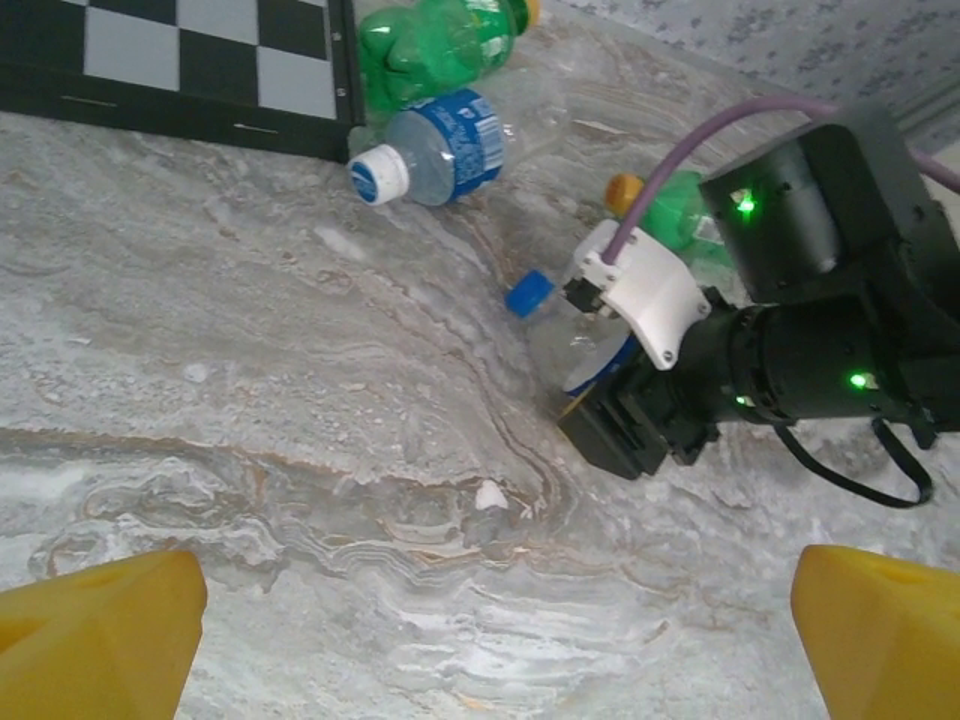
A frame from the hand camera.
If a pan meant to centre the chessboard near (258,74) went the right way but far too far, which edge of the view would the chessboard near (258,74) drift toward, left or right?
A. right B. left
A
Were the orange cap near (621,183) and the green bottle near (428,48) swapped, would the camera then see the orange cap near (621,183) to the right or left of the green bottle near (428,48)?
A. left B. right
A
Where, left or right, would the chessboard near (258,74) be in a left-right mirrored copy of the picture?
A. left B. right
B
If the photo were cut along a vertical line running between the orange cap near (621,183) and the green bottle near (428,48), which piece would hold the orange cap near (621,183), the left or right one?
A. right B. left
A
